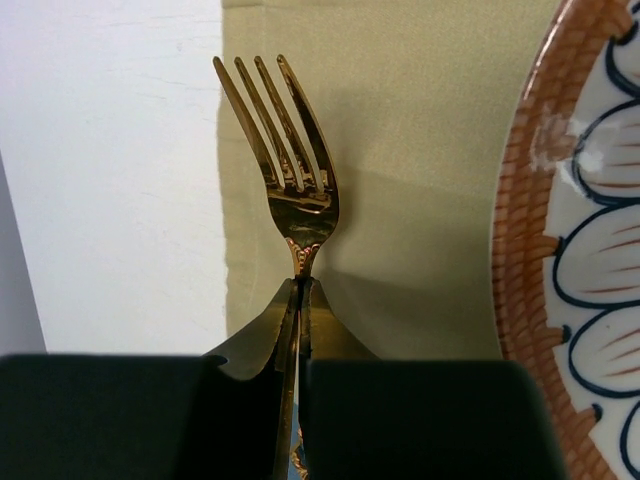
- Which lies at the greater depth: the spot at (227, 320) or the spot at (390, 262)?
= spot at (227, 320)
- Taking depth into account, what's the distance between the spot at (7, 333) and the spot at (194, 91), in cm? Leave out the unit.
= 46.4
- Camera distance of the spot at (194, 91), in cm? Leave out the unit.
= 18.1
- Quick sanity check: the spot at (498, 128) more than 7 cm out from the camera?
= yep
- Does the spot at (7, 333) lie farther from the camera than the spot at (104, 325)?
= yep
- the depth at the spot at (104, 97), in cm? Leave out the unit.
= 23.2
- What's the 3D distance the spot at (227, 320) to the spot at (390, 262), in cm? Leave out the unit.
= 11.0
